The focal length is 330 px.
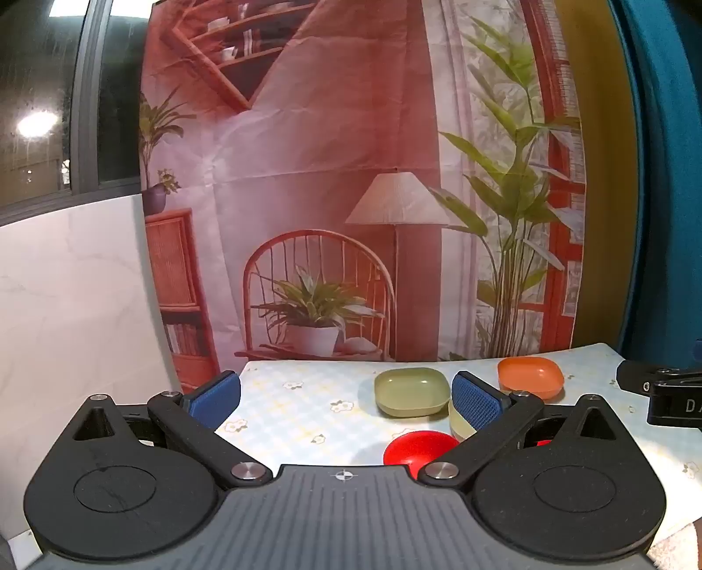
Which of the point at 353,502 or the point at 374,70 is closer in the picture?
the point at 353,502

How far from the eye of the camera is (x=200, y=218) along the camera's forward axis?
80.3 centimetres

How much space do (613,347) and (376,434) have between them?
75.9cm

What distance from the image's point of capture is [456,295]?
2.461ft

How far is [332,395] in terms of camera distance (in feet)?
2.097

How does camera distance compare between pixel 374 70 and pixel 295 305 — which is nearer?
pixel 374 70

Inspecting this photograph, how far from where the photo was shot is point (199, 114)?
70.3 cm

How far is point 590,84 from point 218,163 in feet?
3.188

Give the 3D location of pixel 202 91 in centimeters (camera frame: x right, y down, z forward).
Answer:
(-37.5, -53.0, 67.9)

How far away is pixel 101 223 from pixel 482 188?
1.100 metres

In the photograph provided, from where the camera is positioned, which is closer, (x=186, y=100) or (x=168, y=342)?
(x=186, y=100)

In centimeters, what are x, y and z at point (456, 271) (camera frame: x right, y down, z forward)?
(25.5, -5.5, 72.9)

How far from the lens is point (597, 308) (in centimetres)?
68.6

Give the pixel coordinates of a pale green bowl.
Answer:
[461, 423]

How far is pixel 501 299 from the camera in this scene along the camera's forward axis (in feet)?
2.377

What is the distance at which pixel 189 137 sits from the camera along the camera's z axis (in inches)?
28.72

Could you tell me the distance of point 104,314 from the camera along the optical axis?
2.820 ft

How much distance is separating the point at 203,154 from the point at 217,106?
13.1 centimetres
